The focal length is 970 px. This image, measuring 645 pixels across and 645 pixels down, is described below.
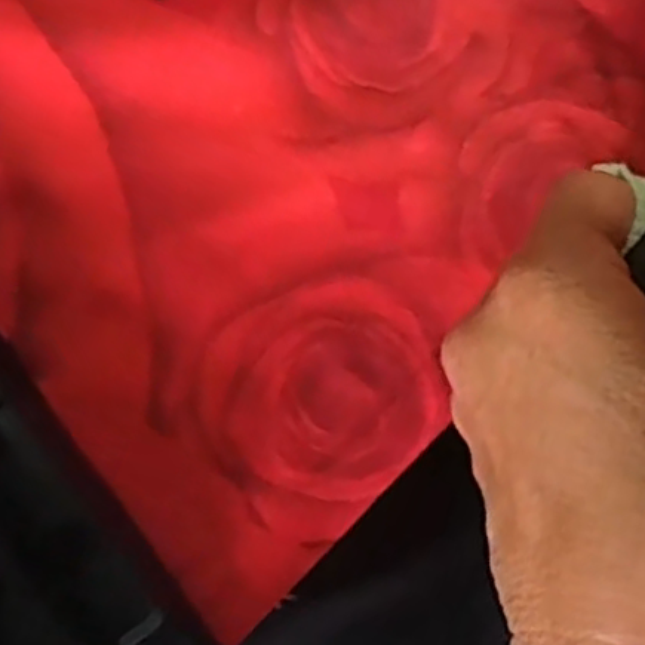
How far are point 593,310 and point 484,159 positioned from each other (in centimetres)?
12.5

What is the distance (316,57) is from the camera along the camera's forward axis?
1.047 ft

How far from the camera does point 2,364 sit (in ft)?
1.018

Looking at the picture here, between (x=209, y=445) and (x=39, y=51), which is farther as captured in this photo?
(x=39, y=51)

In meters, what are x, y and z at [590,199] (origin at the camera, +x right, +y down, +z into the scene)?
(0.063, -0.029, 0.219)

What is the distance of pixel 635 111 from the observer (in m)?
0.293

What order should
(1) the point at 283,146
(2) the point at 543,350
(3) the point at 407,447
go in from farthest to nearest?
(1) the point at 283,146 > (3) the point at 407,447 > (2) the point at 543,350

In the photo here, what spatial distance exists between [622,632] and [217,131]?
8.33 inches

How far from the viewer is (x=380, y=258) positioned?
0.304 m

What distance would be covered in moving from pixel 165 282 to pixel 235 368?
0.037m

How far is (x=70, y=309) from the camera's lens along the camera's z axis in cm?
31.7

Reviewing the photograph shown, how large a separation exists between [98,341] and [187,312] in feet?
0.092

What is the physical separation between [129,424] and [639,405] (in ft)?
0.554

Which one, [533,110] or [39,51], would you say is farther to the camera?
[39,51]

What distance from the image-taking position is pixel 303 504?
11.31 inches

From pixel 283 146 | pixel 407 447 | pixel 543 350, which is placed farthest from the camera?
pixel 283 146

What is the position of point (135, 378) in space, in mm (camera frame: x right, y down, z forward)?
(-54, 17, 306)

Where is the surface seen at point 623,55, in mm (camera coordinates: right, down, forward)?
(97, -86, 301)

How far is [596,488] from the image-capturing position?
0.179 meters

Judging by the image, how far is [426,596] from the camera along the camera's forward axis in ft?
1.074

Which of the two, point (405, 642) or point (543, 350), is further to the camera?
point (405, 642)

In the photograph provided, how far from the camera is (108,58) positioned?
0.333 metres
